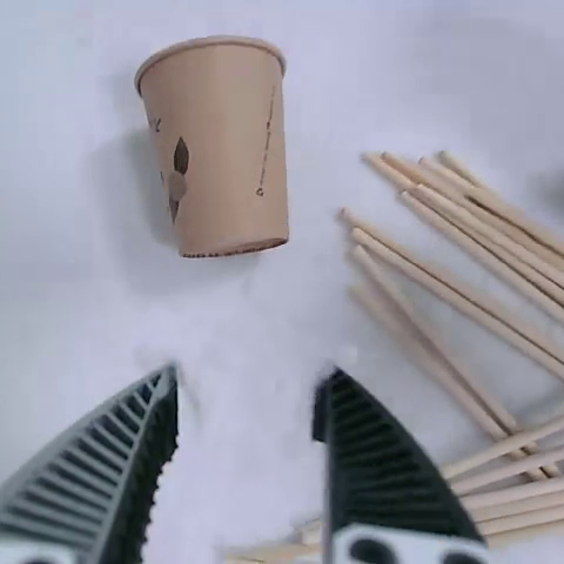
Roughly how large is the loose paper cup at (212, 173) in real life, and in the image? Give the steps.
Physical size: about 8.7 cm
Opposite edges: (209, 38), (214, 256)
Size in pixels = sqrt((214 - 209)^2 + (256 - 38)^2) = 218 px
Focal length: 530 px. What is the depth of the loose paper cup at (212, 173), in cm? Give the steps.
Depth = focal length * physical size / size in pixels = 530 * 8.7 / 218 = 21.2 cm
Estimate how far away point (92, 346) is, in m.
0.268
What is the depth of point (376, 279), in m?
0.257
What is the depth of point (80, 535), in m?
0.081
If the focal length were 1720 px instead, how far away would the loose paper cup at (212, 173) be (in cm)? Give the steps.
Depth = focal length * physical size / size in pixels = 1720 * 8.7 / 218 = 68.6 cm
